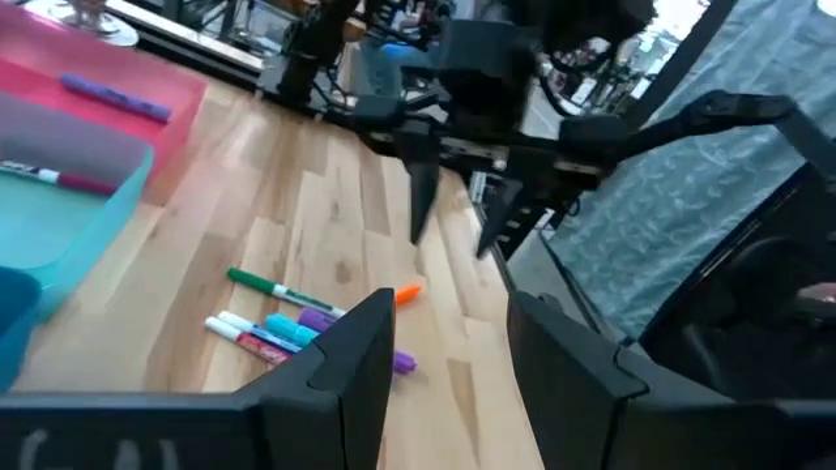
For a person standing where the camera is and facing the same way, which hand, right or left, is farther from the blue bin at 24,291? right
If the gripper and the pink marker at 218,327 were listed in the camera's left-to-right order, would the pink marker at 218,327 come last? no
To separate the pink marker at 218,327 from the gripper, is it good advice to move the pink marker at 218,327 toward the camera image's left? yes
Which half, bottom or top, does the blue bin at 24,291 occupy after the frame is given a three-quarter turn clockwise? bottom
